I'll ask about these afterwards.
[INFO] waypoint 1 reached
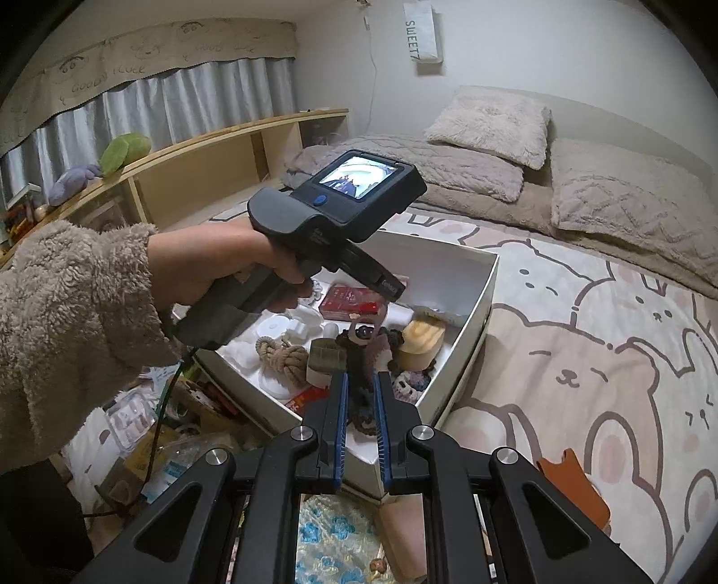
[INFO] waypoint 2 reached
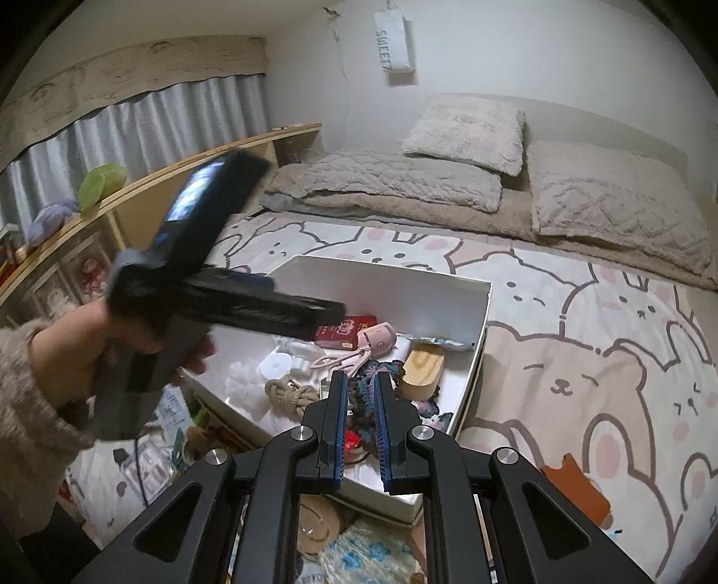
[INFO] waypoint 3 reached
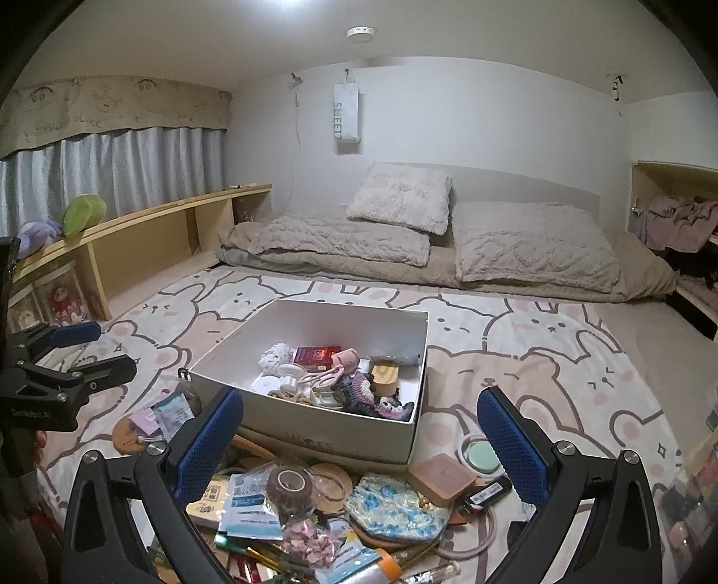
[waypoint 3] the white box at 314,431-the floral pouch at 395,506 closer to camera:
the floral pouch
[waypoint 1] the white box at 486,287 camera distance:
239 millimetres
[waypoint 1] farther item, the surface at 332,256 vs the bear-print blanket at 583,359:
the bear-print blanket at 583,359
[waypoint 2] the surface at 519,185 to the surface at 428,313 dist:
676 millimetres
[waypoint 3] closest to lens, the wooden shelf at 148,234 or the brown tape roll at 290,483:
the brown tape roll
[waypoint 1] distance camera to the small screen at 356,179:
192 millimetres
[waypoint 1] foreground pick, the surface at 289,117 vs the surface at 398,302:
the surface at 398,302
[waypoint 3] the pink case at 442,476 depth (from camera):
265 millimetres
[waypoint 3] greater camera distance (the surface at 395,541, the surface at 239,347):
the surface at 239,347
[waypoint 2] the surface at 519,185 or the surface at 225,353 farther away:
the surface at 519,185
